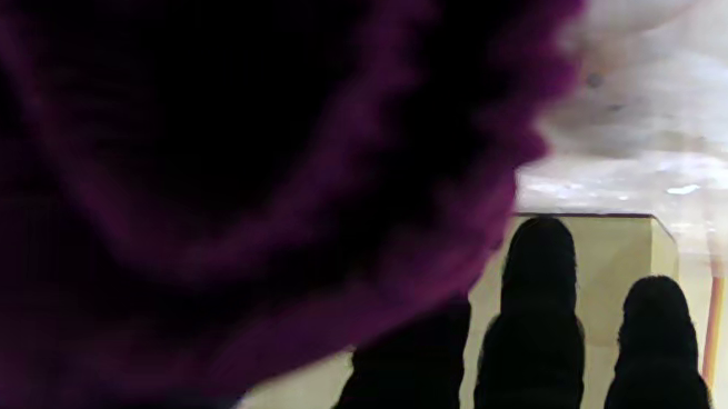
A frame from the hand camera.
How far is pixel <710, 137> from where the picture was taken (cm)? Number only. -> 14.0
If you measured straight from pixel <617, 38> to pixel <708, 190> with a ruler, what would you get (cm)? Number only. -> 13.3
Work out which of pixel <657, 131> and pixel <632, 45> is closer to the camera. -> pixel <632, 45>
Estimate how far from the lens pixel <708, 190> is. Use cm. Number only. -> 19.9
how far pixel <657, 131> from pixel <632, 45>
Use cm. Number only. -> 5.2
Depth estimate for pixel <296, 407>, please. Use cm. Number only. -> 32.6
Now find how far pixel <296, 407> is from pixel <670, 28>. Use cm. Number only. -> 28.3
What is the depth value of pixel <617, 38> (cm)? Number only. -> 9.6
